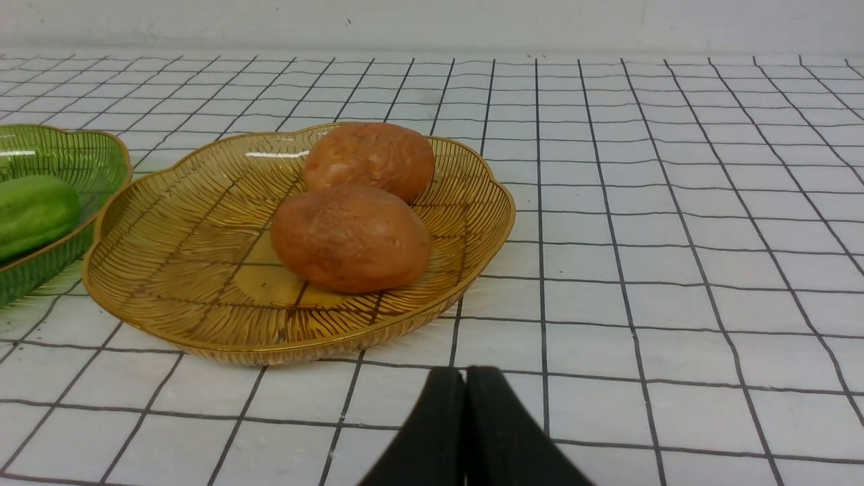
Operator: When adding a border on one side to centre the green plate located at column 79, row 156, which side is left without a border, right or left?
A: left
B: right
Robot: B: right
Operator: Which thirds line would the amber plate located at column 187, row 275 have to cross the centre of the frame to reach: left or right?
A: left
B: right
Robot: B: right
Operator: One statement says the green plate located at column 79, row 156 is right of the image centre; another says it is left. Which should be rejected, the second or the first?
A: the first
B: the second
Robot: A: the first
